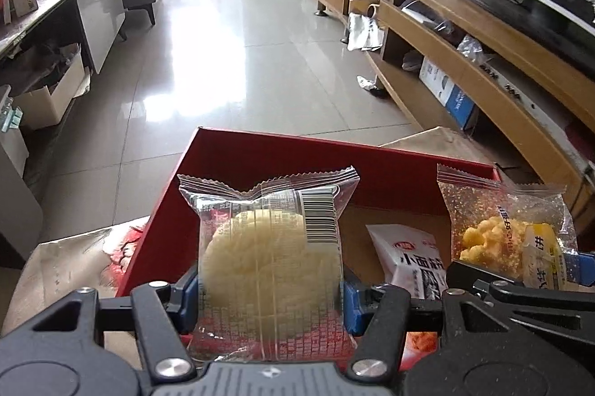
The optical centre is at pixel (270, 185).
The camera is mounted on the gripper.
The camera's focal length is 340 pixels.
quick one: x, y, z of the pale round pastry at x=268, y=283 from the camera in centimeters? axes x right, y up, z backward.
-0.1, -3.3, -11.7
